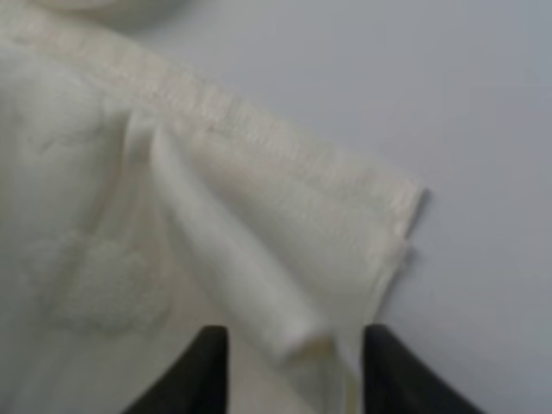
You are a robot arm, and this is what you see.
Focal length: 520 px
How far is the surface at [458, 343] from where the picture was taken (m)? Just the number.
0.198
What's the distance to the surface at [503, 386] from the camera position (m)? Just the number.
0.199
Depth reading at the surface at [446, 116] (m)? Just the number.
0.211
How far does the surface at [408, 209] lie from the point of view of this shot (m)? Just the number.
0.203
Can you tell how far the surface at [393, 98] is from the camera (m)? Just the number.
0.208
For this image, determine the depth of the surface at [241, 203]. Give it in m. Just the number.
0.191
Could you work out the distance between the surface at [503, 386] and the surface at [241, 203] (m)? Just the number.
0.121
